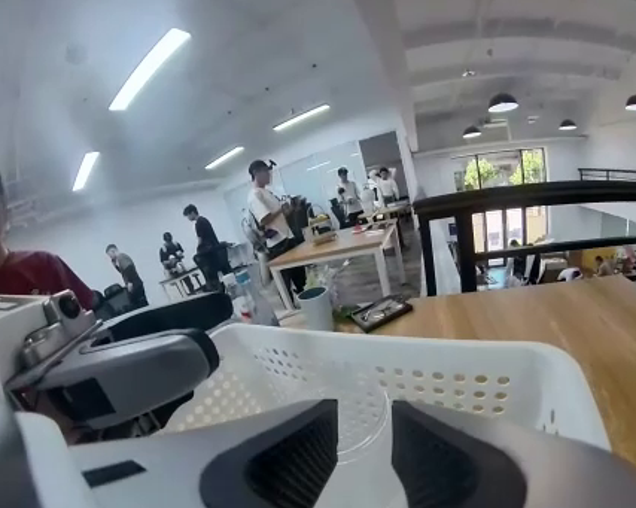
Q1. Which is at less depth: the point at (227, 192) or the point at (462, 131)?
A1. point at (462, 131)

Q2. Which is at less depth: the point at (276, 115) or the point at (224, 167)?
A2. point at (276, 115)

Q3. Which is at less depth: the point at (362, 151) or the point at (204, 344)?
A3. point at (204, 344)

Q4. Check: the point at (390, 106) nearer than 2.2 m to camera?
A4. no

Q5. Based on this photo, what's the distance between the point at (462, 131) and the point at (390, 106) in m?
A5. 2.43

